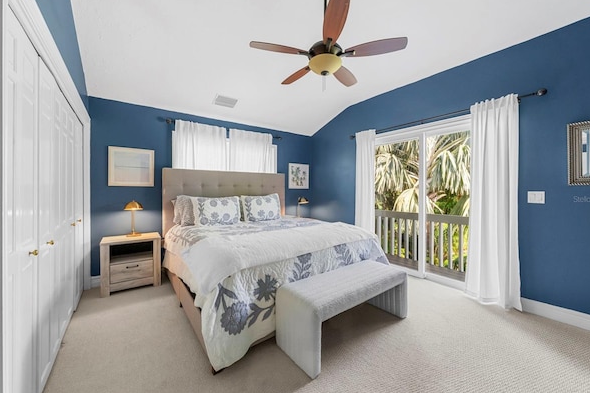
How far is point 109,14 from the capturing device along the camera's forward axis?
207 cm

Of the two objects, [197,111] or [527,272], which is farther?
[197,111]

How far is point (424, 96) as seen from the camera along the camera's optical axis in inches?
131

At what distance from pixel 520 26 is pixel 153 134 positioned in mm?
4320

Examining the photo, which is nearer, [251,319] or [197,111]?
[251,319]

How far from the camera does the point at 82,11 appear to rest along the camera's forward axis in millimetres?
2014

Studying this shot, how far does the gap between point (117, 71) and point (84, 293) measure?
257 centimetres

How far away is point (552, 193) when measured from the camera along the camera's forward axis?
2.37 m

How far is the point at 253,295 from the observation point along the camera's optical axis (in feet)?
5.84

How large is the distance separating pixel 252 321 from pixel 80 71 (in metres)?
2.91

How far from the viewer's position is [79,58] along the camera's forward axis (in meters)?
2.35

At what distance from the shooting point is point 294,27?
2.36 m

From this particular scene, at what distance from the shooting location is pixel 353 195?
14.0 feet

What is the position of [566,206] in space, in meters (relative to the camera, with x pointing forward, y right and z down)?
(2.30, 2.50, 0.09)

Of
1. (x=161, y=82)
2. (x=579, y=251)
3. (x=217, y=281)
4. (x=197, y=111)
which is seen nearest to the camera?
(x=217, y=281)

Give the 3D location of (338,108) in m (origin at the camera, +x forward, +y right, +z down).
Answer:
(4.31, 0.75, -1.55)

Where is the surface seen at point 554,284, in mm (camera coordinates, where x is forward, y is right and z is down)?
(2359, 2455, 837)

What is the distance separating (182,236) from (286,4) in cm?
244

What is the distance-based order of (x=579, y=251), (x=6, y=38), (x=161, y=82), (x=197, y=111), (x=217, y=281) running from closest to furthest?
1. (x=6, y=38)
2. (x=217, y=281)
3. (x=579, y=251)
4. (x=161, y=82)
5. (x=197, y=111)

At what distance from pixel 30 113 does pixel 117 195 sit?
2185 mm

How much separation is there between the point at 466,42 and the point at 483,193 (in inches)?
63.9

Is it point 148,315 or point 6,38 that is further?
point 148,315

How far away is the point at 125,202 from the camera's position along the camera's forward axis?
3.16 metres
